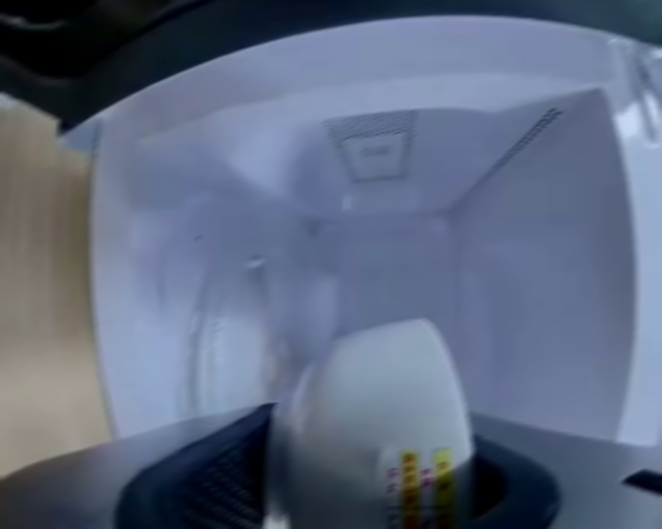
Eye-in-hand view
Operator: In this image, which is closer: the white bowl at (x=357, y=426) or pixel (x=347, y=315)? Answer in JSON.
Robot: {"estimate": "white bowl at (x=357, y=426)"}
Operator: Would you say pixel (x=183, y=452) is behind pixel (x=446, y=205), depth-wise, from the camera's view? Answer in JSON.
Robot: {"estimate": false}
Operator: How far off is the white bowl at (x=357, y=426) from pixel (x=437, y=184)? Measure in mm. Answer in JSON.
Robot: {"estimate_mm": 216}
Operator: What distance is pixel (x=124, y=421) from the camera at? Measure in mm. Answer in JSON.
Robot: {"estimate_mm": 85}
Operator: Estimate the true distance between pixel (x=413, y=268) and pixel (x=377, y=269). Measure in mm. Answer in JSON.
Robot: {"estimate_mm": 43}
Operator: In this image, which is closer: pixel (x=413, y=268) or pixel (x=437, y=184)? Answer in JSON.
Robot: {"estimate": "pixel (x=437, y=184)"}
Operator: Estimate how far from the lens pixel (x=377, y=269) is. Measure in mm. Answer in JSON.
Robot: {"estimate_mm": 325}
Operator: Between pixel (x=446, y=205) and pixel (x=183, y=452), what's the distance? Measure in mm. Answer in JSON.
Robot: {"estimate_mm": 306}
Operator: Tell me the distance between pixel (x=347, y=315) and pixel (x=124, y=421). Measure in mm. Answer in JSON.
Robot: {"estimate_mm": 266}
